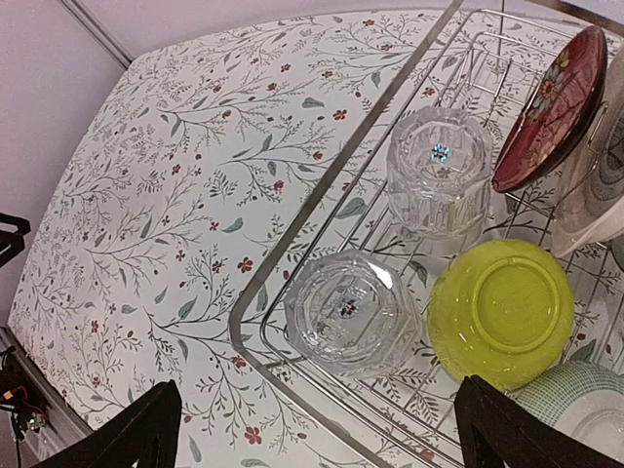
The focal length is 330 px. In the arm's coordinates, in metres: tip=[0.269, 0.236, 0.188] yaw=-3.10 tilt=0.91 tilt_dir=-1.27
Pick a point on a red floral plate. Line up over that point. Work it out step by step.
Red floral plate: at (556, 97)
Where the gripper would land: (388, 382)
Offset right in the image: about 0.159 m
Offset up in the image: about 0.166 m
Image right, in the arm's axes = (cos(yaw), sin(yaw)) = (cos(-3.10), sin(-3.10)) = (-0.999, -0.042)
Image up, in the arm's axes = (-sin(yaw), cos(yaw)) = (0.042, -0.999)
Move = offset right * image right + offset up * image up = 0.159 * (-0.999, -0.042) + 0.166 * (0.042, -0.999) = (-0.152, -0.173) m
Goal = tip + move = (0.269, 0.236) + (-0.152, -0.173) = (0.117, 0.063) m
Length of the move = sqrt((-0.152)^2 + (-0.173)^2) = 0.230 m
Lined up to begin with (within 0.02 m)? 0.230 >= 0.02, so no
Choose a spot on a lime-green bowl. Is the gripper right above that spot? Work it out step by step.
Lime-green bowl: at (502, 312)
Where the gripper would land: (388, 382)
Offset right in the image: about 0.084 m
Offset up in the image: about 0.036 m
Image right, in the arm's axes = (cos(yaw), sin(yaw)) = (cos(-3.10), sin(-3.10)) = (-0.999, -0.042)
Image up, in the arm's axes = (-sin(yaw), cos(yaw)) = (0.042, -0.999)
Move = offset right * image right + offset up * image up = 0.084 * (-0.999, -0.042) + 0.036 * (0.042, -0.999) = (-0.082, -0.039) m
Goal = tip + move = (0.269, 0.236) + (-0.082, -0.039) = (0.187, 0.197) m
Length of the move = sqrt((-0.082)^2 + (-0.039)^2) = 0.091 m
Lined up (within 0.02 m)? 0.091 >= 0.02, so no
